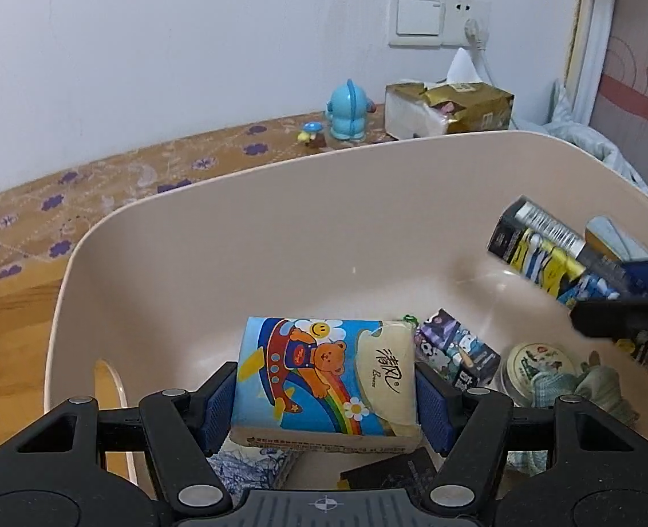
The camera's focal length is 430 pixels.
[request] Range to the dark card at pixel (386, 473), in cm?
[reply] 16.5 centimeters
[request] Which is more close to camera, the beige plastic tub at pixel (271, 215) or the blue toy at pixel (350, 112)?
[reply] the beige plastic tub
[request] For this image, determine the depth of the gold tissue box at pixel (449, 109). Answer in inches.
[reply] 16.7 inches
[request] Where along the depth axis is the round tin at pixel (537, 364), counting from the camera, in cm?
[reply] 23.0 centimeters
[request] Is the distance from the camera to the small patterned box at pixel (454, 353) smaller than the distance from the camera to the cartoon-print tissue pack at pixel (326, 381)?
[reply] no
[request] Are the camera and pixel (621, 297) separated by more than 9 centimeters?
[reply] yes
